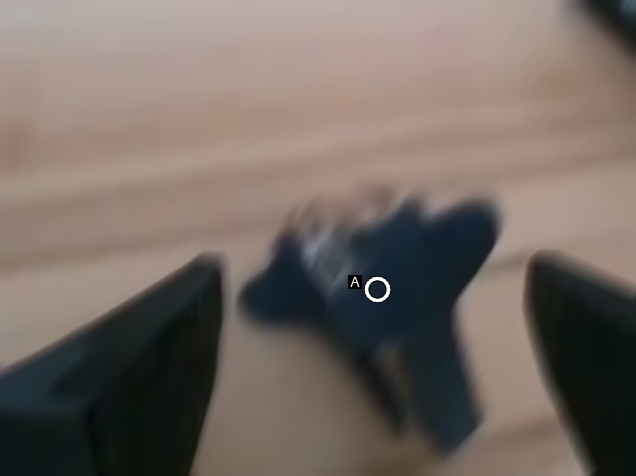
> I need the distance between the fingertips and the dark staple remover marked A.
0.008 meters
